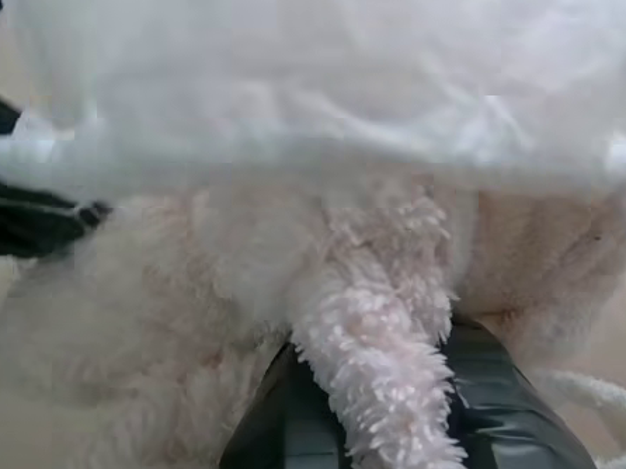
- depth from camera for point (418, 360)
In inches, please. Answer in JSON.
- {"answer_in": 2.3}
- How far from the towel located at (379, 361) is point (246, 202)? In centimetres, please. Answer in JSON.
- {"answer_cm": 2.6}
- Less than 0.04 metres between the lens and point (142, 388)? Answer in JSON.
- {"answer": false}
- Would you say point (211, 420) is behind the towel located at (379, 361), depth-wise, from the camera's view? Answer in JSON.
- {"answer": true}
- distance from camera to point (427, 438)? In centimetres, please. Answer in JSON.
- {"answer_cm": 5.4}
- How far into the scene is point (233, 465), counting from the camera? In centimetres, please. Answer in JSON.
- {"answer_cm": 5.7}
